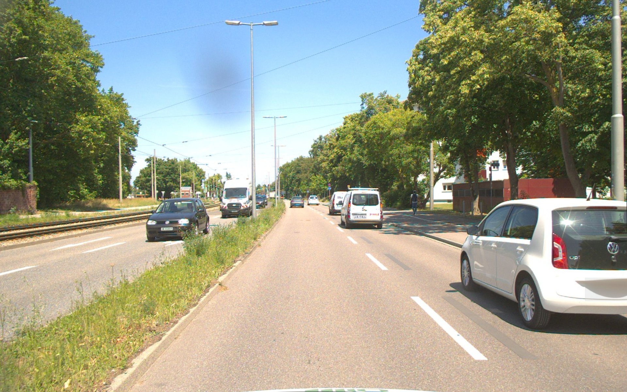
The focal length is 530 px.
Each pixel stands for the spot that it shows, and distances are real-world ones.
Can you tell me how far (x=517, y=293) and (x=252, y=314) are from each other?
3391mm

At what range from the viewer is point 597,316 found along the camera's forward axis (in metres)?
5.25

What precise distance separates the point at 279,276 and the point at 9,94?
3944 centimetres

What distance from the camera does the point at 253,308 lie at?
727 centimetres

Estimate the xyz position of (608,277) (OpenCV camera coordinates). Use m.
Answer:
(2.83, 0.78, 5.15)

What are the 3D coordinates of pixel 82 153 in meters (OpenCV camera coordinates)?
(-21.64, -3.48, 48.32)

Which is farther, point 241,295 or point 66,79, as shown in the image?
point 66,79

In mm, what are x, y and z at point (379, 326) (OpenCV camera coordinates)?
(725, 1510, 6274)

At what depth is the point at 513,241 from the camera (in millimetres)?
6894

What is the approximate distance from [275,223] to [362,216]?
16.5 ft

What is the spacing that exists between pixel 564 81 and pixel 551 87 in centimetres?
133

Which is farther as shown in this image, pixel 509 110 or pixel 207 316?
pixel 509 110

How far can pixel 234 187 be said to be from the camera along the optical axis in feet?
129

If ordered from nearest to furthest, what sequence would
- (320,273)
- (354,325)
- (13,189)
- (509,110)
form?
(354,325) → (320,273) → (509,110) → (13,189)

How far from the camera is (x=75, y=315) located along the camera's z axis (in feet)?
20.9

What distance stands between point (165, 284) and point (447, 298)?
13.7 feet

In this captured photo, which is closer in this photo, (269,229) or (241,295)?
(241,295)

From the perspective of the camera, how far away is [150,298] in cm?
729

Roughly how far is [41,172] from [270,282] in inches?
1872

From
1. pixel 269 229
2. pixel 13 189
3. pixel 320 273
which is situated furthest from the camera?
pixel 13 189

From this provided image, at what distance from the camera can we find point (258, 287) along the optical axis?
9002 millimetres

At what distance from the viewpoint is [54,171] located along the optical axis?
52.1m

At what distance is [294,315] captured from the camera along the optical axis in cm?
694
